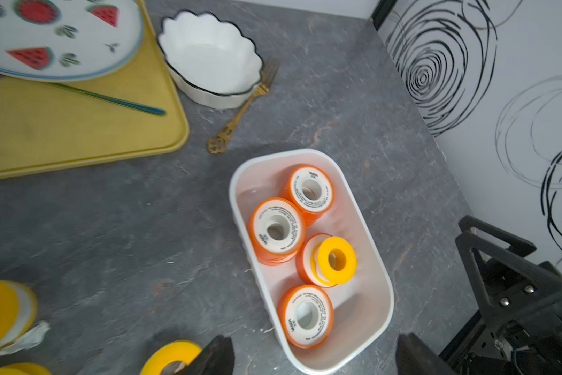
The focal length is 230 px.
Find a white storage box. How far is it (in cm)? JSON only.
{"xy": [361, 298], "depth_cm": 35.0}
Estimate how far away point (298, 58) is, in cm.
47.4
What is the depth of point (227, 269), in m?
0.297
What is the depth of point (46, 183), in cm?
24.7
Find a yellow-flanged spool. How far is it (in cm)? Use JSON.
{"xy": [180, 351], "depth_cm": 23.4}
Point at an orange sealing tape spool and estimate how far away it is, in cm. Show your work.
Location: (308, 189)
Edge pixels: (292, 172), (325, 211)
Span in pixels = sqrt((325 - 292)^2 + (211 - 172)^2) = 51 px
Physical span ≈ 6.7 cm
Distance from the camera = focal length * physical span / span in pixels = 230 * 6.7 / 51 = 30.2 cm
